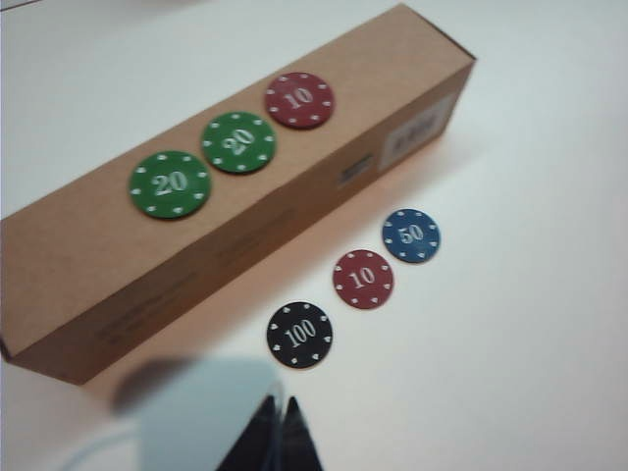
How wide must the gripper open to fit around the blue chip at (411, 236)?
3.9 centimetres
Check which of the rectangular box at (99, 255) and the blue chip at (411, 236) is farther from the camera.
the blue chip
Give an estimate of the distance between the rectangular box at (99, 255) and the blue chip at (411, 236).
18.2 centimetres
